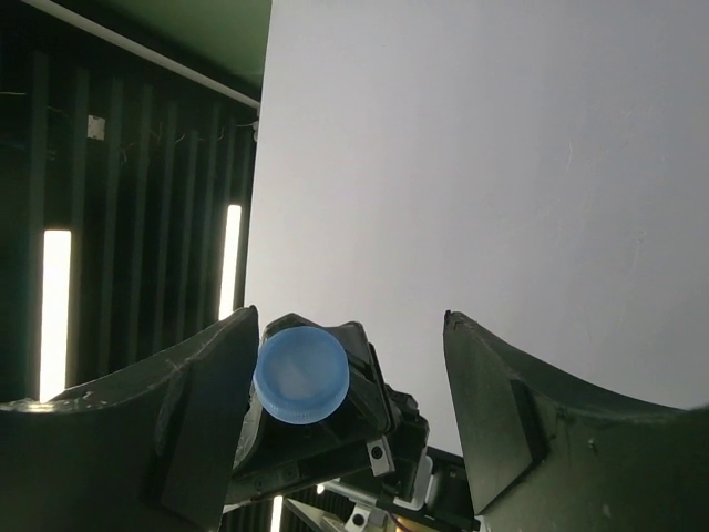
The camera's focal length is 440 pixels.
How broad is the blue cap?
1.3 inches
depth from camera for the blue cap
5.9 inches
